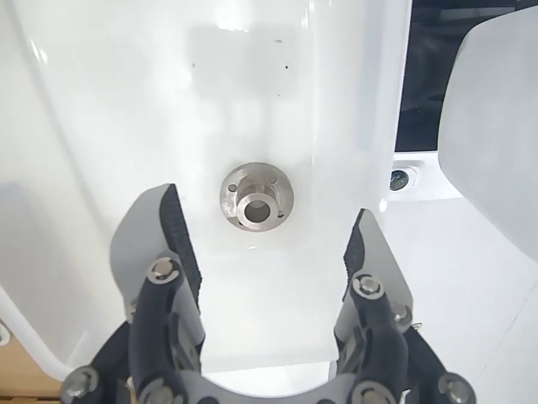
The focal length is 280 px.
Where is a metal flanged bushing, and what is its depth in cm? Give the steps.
Pixel: (255, 194)
Opposite edges: (220, 197), (293, 197)
Size in the image = 293 - 220 = 73 px
Real size ≈ 5.4 cm
Depth = focal length · real size / size in the image = 280 · 5.4 / 73 = 20.7 cm
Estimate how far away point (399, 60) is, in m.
0.18
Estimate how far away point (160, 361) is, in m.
0.07
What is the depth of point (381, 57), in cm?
17.7
